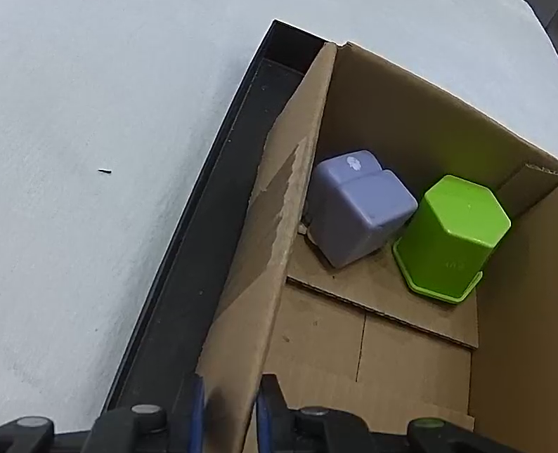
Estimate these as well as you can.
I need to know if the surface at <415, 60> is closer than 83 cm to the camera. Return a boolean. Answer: True
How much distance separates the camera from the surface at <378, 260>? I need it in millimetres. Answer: 270
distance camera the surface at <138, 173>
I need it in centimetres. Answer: 26.4
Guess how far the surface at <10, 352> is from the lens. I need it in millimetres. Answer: 192
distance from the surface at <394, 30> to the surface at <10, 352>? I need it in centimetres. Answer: 40.5
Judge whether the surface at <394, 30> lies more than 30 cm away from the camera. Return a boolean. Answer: True
